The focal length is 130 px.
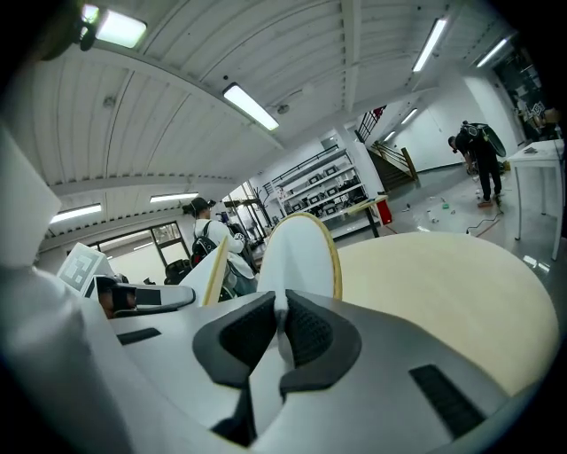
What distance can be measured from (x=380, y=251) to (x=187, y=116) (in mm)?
2588

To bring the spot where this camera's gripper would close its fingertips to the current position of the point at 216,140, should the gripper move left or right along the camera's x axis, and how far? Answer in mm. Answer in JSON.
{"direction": "left", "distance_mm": 1203}

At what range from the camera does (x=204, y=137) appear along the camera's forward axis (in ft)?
6.635

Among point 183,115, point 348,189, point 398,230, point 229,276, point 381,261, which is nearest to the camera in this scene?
point 381,261

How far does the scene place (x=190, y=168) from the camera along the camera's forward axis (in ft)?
8.685

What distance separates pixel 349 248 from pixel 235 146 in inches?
122.32

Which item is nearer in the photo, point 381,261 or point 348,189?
point 381,261

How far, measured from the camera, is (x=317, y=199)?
3128mm

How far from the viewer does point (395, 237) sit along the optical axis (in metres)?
0.559

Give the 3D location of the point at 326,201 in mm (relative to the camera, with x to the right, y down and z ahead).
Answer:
(1168, -515, 3163)

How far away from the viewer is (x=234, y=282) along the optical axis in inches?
40.73

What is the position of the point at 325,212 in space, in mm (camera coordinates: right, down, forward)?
(1154, -256, 3201)

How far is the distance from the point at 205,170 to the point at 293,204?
2482 millimetres

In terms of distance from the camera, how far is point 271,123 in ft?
6.550

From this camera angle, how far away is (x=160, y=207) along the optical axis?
3391 mm

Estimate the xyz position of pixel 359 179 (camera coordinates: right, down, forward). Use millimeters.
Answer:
(2000, -1073, 2967)

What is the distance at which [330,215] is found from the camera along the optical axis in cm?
306.5

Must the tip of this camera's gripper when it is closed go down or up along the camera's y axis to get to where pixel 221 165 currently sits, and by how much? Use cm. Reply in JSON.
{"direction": "up", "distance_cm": 157.0}

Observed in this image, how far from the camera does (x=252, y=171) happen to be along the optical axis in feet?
13.582

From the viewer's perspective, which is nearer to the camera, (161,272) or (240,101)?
(240,101)

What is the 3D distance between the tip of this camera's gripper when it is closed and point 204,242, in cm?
97.3

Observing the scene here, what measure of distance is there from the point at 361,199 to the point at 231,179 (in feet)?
12.919

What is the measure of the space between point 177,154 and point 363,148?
565.5cm

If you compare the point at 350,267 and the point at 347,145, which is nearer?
the point at 350,267

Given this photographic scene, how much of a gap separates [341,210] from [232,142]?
290.2cm

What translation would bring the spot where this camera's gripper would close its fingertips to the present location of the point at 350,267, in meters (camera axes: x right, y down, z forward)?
(0.335, 0.151, 0.451)

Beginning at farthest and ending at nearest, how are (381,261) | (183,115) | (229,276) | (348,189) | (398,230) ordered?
(348,189) > (398,230) > (183,115) > (229,276) > (381,261)
